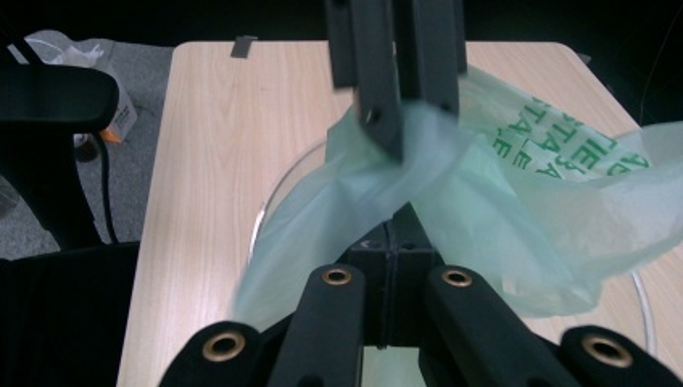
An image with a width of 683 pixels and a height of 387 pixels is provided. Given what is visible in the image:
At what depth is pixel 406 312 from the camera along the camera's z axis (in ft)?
0.274

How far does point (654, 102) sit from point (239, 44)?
1.629 metres

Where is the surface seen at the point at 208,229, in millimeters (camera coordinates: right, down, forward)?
(-119, 33, 314)

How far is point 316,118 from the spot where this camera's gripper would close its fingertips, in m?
0.311

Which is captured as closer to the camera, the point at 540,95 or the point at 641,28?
the point at 540,95

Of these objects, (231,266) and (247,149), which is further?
(247,149)

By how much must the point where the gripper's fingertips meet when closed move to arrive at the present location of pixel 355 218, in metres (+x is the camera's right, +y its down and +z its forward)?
(-0.005, 0.001, -0.012)

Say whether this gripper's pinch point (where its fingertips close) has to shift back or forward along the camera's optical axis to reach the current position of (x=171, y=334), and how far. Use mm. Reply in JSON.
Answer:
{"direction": "forward", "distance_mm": 150}

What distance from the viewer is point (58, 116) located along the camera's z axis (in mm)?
334

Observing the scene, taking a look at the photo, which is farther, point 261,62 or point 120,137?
point 120,137

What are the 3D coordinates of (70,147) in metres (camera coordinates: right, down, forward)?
(-0.314, -0.053, 0.402)

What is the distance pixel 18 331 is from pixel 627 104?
75.48 inches

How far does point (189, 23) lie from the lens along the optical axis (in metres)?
1.039

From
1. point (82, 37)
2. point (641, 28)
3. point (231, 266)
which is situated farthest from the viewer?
point (641, 28)

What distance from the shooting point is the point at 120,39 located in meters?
1.131

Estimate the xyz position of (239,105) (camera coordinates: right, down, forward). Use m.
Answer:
(-0.118, -0.101, 0.405)

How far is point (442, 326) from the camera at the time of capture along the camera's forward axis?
0.216 ft

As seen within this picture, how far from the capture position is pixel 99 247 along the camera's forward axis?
16.42 inches

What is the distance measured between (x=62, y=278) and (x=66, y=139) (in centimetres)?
15.1

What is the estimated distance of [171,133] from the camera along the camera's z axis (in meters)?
0.371

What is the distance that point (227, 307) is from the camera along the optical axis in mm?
278

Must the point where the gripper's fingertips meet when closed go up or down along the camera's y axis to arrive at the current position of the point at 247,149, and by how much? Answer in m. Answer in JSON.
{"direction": "up", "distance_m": 0.053}

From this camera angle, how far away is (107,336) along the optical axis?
34.4 cm

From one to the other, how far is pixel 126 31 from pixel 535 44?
3.801 feet

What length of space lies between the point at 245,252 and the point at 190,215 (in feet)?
0.210

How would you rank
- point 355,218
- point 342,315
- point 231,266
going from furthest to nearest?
point 231,266 → point 355,218 → point 342,315

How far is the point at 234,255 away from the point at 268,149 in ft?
0.406
